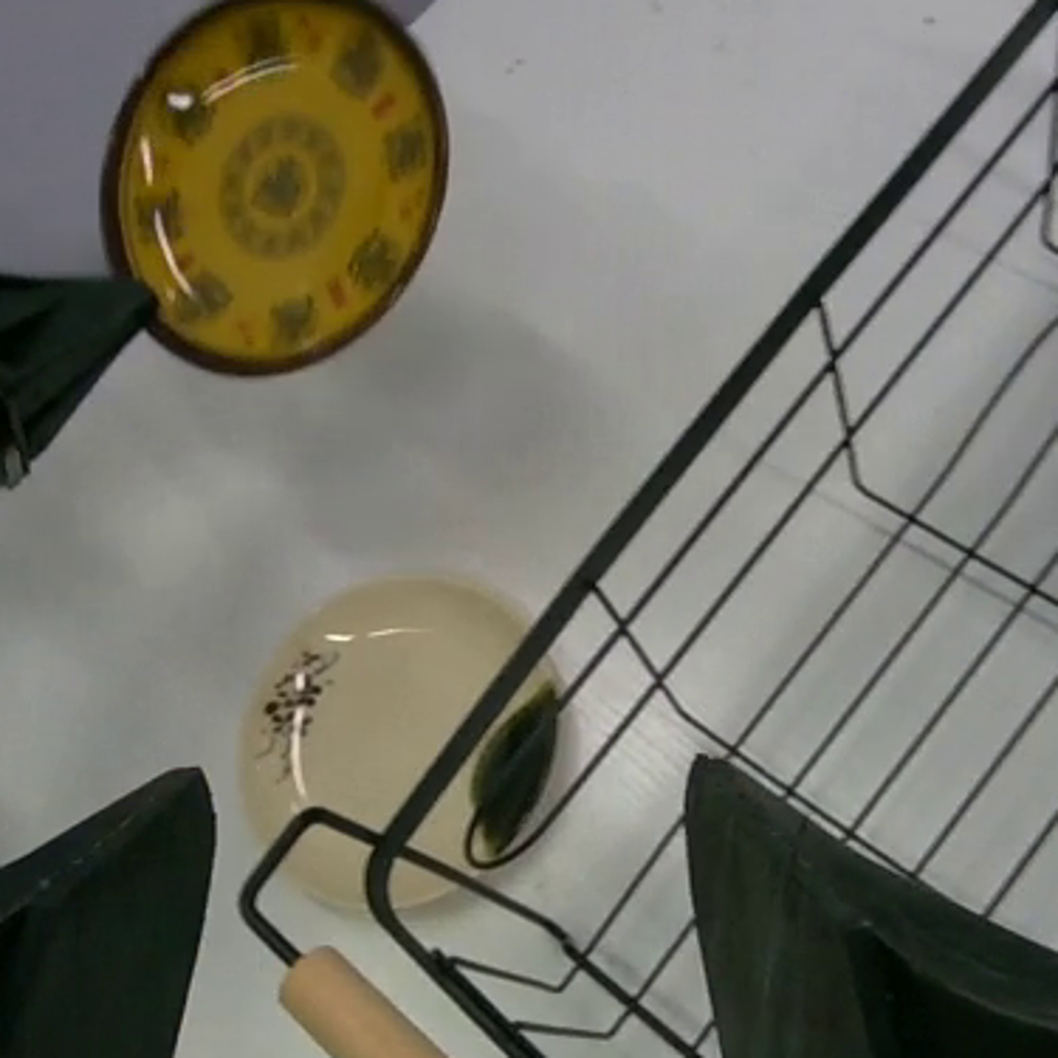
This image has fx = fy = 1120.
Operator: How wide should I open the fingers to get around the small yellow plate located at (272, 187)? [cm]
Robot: Around 13.8cm
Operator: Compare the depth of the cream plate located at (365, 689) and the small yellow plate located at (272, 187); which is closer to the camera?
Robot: The small yellow plate
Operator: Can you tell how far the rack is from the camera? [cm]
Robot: Around 45.4cm
